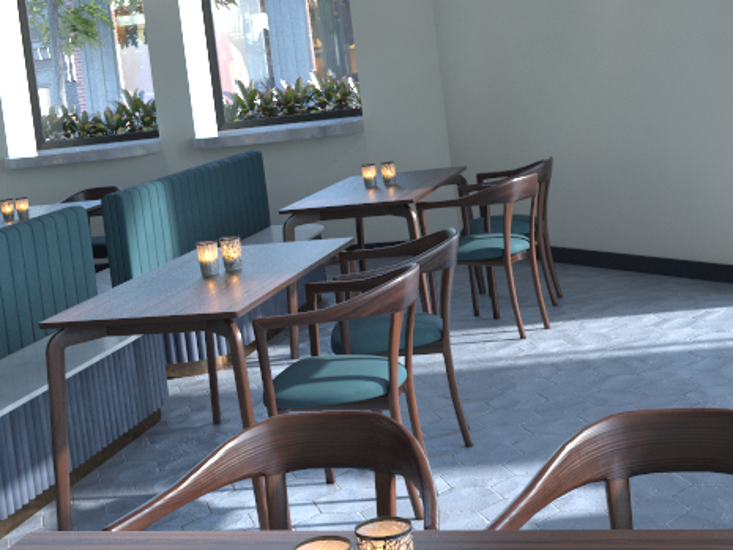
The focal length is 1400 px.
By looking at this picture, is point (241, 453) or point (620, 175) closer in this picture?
point (241, 453)

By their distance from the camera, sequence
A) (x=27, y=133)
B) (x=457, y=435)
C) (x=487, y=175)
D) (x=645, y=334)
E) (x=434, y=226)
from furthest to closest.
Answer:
(x=27, y=133), (x=434, y=226), (x=487, y=175), (x=645, y=334), (x=457, y=435)

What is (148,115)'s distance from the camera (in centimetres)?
1094

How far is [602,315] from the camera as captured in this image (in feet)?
24.1

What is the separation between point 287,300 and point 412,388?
7.86 ft

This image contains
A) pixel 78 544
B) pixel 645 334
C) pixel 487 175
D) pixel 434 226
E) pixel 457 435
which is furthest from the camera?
pixel 434 226

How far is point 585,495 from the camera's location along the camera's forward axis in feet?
15.3

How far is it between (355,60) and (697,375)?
5110 millimetres

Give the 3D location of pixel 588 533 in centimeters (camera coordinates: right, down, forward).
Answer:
(33, 38, 218)

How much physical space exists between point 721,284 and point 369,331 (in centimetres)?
324

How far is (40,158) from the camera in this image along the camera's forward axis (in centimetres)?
1036

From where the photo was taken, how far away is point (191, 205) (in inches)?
301

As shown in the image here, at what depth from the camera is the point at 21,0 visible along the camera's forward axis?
11.0m

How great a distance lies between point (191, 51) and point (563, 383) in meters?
5.25

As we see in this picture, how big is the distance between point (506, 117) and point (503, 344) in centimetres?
270

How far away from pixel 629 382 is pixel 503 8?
3.75 meters

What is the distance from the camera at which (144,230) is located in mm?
7005

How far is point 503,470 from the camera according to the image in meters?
5.00

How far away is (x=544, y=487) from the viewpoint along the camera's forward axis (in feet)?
8.32

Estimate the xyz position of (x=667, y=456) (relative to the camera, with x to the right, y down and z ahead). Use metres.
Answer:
(0.54, 0.33, 2.65)

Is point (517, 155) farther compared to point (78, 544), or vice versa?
point (517, 155)

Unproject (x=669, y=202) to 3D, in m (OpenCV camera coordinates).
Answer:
(1.71, -0.42, 8.12)

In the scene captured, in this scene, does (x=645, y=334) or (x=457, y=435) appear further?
(x=645, y=334)
